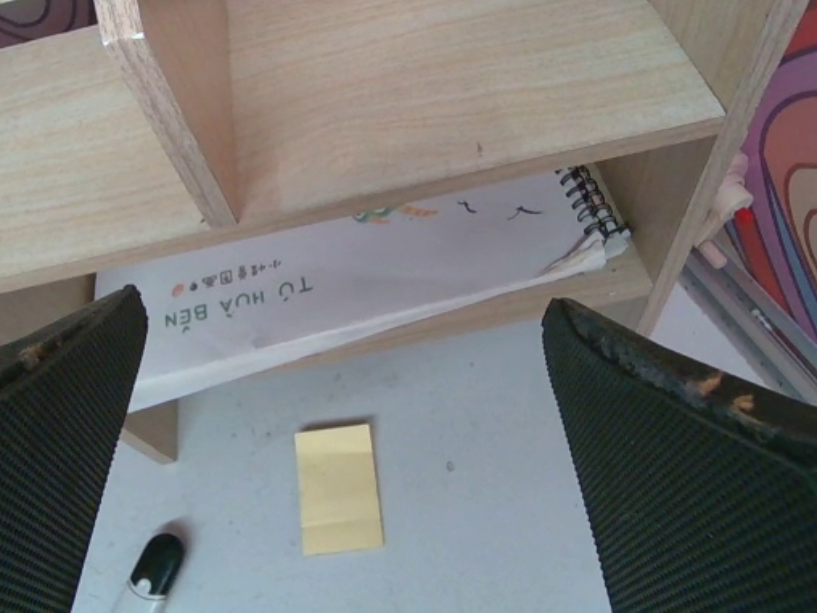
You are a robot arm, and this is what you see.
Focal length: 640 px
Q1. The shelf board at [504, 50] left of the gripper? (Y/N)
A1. N

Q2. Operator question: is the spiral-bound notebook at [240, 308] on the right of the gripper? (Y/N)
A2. N

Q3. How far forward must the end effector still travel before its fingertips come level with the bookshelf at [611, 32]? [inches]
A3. Looks like 5.7 inches.

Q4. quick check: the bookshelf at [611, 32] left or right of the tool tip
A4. Confirmed: right.

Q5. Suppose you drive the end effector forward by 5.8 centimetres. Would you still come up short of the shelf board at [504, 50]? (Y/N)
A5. Y

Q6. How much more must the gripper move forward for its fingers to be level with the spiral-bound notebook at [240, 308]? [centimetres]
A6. Around 10.9 centimetres to go.

